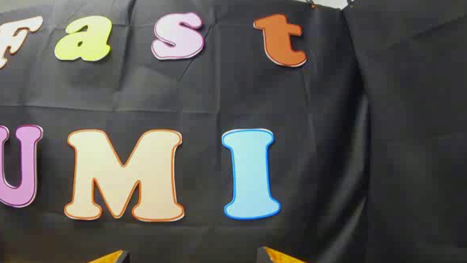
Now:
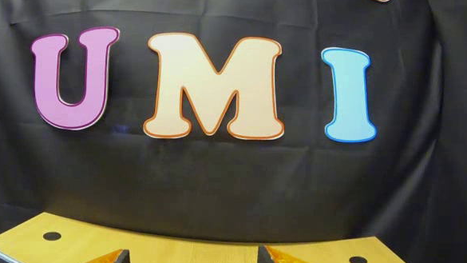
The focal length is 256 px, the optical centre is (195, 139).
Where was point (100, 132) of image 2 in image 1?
[35, 209]
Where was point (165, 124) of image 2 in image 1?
[81, 208]
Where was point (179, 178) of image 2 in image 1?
[96, 251]
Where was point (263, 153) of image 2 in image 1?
[167, 231]
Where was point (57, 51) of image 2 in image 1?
[1, 141]
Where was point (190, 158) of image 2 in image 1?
[104, 235]
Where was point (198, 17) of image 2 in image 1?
[110, 112]
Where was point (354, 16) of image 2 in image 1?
[260, 91]
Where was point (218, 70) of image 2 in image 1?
[123, 163]
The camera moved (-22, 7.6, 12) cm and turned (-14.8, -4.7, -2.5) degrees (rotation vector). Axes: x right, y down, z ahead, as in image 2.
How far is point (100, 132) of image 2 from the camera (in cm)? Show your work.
Match in image 1: (35, 209)
Lens distortion: too large to triangulate
Depth by eye ≈ 67.2 cm
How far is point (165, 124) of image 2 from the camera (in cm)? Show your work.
Match in image 1: (81, 208)
Lens distortion: too large to triangulate
Depth by eye ≈ 66.6 cm
